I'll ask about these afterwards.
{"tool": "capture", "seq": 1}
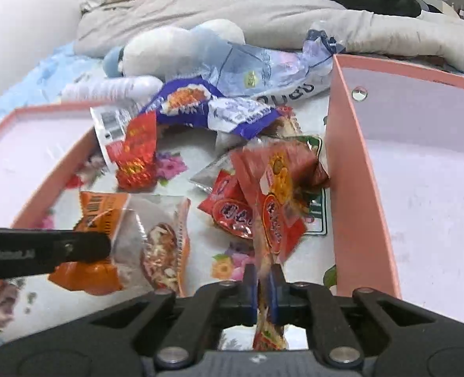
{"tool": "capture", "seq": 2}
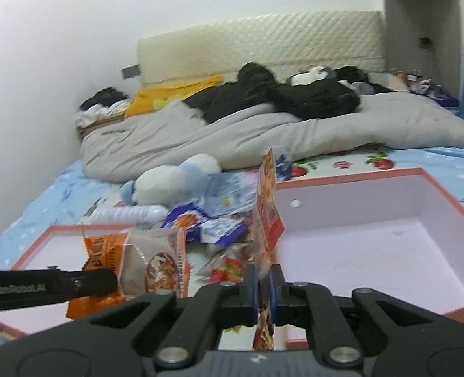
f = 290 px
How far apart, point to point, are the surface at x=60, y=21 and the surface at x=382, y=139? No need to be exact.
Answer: Around 2241 mm.
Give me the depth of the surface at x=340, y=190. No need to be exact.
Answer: The surface at x=340, y=190 sits about 532 mm away.
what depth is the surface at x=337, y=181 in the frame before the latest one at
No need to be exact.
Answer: It's roughly 262 mm from the lens.
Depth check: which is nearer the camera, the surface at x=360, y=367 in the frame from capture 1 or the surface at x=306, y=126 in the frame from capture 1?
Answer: The surface at x=360, y=367 in the frame from capture 1 is closer to the camera.
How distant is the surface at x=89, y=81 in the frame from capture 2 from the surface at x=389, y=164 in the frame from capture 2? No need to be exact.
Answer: It comes to 2278 mm.
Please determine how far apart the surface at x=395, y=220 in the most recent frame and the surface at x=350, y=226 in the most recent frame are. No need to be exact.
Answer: About 104 mm apart.
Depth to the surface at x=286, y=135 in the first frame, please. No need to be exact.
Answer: Approximately 377 mm.
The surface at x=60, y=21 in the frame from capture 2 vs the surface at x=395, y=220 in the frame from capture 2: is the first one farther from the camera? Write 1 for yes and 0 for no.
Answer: 1
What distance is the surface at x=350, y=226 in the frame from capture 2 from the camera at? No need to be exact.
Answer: The camera is 560 mm from the surface at x=350, y=226 in the frame from capture 2.
